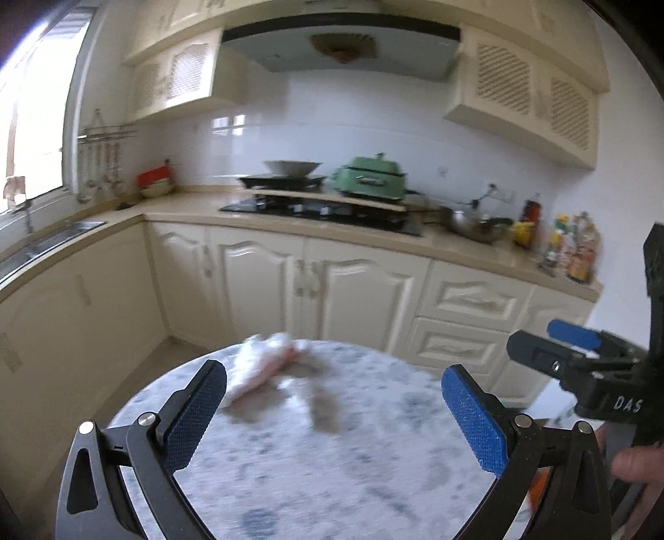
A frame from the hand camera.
1. If you measured from the camera, would the point at (x=338, y=394) or the point at (x=352, y=263) be closer?
The point at (x=338, y=394)
2. What's the range from the camera to the point at (x=308, y=136)?
About 124.6 cm
3. Does the camera see the point at (x=551, y=344) from a shorter distance than the point at (x=288, y=112)? (Y/N)
Y
4. What's the distance from my viewpoint to the point at (x=436, y=399)?
About 34.5 cm
5. Could you tell me how far apart the point at (x=436, y=399) and the point at (x=308, y=136) really are?
About 133.0 cm
6. From the camera, how far is the point at (x=310, y=384)?
About 37.6 cm
7. Calculate the distance from the point at (x=338, y=394) to the point at (x=288, y=112).
About 138.7 cm
